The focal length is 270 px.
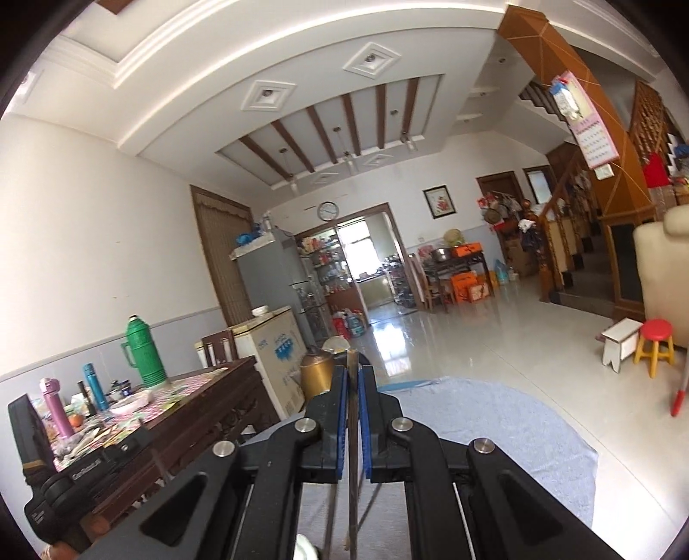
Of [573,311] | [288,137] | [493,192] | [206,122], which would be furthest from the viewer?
[493,192]

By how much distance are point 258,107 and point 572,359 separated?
325.3 centimetres

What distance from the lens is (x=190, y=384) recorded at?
85.6 centimetres

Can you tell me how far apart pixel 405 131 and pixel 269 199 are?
2.510m

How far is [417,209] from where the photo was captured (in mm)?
4446

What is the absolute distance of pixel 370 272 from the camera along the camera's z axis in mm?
4944

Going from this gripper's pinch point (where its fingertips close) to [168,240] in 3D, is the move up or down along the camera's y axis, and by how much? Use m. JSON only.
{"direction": "up", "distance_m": 0.602}

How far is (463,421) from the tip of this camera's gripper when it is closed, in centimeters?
51.5

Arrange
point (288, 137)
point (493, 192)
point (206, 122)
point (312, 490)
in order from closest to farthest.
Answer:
point (312, 490)
point (206, 122)
point (288, 137)
point (493, 192)

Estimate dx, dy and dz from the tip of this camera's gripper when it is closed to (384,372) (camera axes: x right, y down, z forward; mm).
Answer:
(348, 642, 2370)

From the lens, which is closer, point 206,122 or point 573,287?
point 206,122

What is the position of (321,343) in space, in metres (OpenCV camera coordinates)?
(-0.337, 0.517, 3.277)

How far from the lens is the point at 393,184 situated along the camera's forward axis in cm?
440.9

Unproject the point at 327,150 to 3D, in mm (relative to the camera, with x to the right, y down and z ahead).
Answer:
(-306, -2174, 3341)

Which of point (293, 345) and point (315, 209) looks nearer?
point (293, 345)

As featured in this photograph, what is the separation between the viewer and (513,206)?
164.91 inches

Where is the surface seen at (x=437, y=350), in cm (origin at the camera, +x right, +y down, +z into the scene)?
(89.3, 48.4, 252.6)

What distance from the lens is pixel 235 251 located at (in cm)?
303.7

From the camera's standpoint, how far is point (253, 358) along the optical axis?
1059 millimetres

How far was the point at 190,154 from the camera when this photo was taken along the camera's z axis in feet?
6.619

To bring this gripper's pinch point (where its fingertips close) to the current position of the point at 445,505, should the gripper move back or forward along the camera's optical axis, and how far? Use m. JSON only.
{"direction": "back", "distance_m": 0.081}

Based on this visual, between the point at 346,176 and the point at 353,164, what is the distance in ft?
4.572

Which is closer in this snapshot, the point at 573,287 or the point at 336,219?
the point at 573,287

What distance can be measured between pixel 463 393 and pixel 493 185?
5002mm

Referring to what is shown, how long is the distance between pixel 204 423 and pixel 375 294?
454.4 cm

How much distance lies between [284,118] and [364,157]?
5.931 feet

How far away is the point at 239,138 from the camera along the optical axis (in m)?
2.222
